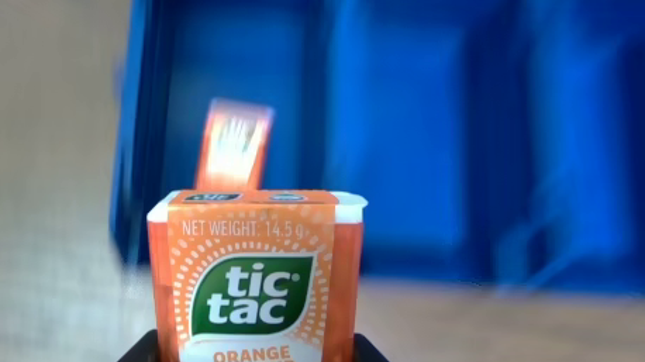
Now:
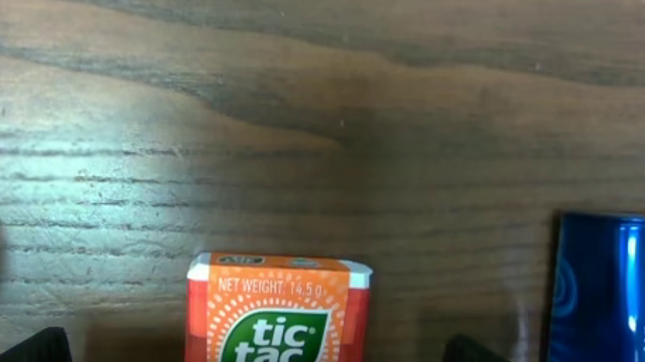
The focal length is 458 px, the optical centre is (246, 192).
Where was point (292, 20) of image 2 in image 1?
[624, 340]
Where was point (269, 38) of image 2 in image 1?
[617, 347]
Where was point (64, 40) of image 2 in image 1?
[542, 350]
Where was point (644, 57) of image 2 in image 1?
out of view
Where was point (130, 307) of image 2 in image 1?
out of view
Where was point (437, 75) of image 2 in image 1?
out of view
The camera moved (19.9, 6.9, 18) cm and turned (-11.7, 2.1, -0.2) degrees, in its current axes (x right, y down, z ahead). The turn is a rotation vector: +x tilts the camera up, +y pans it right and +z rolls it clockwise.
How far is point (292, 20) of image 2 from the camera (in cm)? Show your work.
Match in image 1: (624, 340)
Lens distortion: small
Corrected for the turn = (624, 340) rotated by (11.7, -2.1, 0.2) degrees = (581, 240)
Parallax in x = 581 − 292 = 289 px
Pixels from centre = 581 − 246 = 335 px
Depth = (focal length × move right − pixels from centre × move ahead) / parallax = (458 × 19.9 − 335 × 18) / 289 = (9114.2 − 6030) / 289 = 3084.2 / 289 = 10.7 cm
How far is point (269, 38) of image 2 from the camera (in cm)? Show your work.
Match in image 1: (617, 347)
Lens distortion: small
Corrected for the turn = (617, 347) rotated by (11.7, -2.1, 0.2) degrees = (574, 247)
Parallax in x = 574 − 269 = 305 px
Pixels from centre = 574 − 246 = 328 px
Depth = (focal length × move right − pixels from centre × move ahead) / parallax = (458 × 19.9 − 328 × 18) / 305 = (9114.2 − 5904) / 305 = 3210.2 / 305 = 10.5 cm
